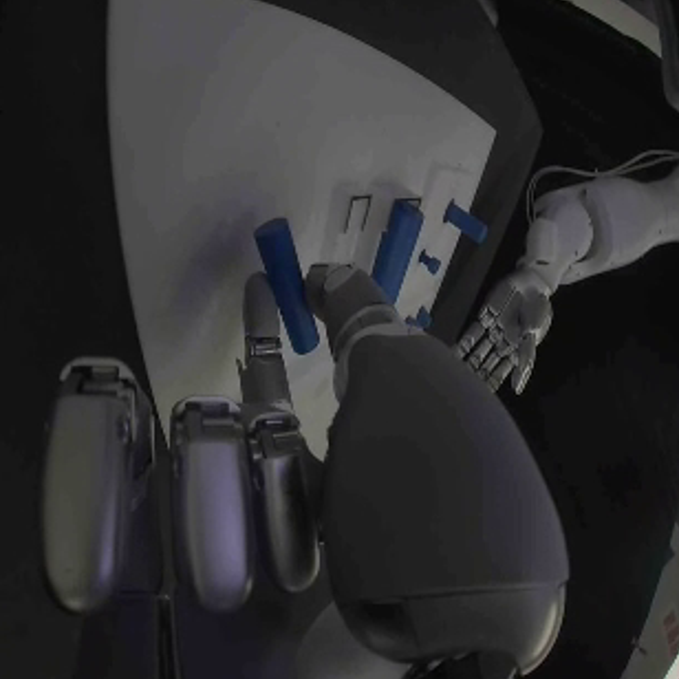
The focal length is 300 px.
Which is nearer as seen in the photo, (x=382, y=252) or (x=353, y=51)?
(x=353, y=51)

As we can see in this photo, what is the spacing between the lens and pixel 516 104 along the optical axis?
348 mm

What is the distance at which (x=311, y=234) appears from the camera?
0.576ft

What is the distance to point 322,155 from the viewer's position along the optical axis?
0.498 feet

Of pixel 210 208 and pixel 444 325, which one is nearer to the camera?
pixel 210 208

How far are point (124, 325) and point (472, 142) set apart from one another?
34.0 cm

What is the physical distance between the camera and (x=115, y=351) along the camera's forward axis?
11.1 cm

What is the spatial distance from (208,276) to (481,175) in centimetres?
35.9

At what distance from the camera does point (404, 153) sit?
8.03 inches

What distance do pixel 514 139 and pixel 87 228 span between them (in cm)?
55.1

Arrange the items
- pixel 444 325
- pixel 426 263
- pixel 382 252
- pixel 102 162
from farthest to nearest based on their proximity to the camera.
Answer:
pixel 444 325 → pixel 426 263 → pixel 382 252 → pixel 102 162

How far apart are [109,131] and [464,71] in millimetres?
267

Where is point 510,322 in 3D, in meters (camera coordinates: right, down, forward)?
(0.249, -0.023, 0.398)

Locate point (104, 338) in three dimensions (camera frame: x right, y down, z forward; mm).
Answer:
(-102, -3, 105)

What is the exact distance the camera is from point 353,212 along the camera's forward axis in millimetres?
176

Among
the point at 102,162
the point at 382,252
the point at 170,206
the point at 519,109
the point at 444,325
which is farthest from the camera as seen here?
the point at 444,325

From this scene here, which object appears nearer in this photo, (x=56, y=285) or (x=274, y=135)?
(x=56, y=285)

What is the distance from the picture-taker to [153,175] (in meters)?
0.092

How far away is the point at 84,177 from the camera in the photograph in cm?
7.4

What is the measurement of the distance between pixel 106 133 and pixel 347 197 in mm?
137

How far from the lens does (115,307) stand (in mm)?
104

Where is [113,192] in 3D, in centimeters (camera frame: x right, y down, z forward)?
(-8.1, -4.5, 8.5)

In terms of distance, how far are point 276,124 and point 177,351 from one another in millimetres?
100
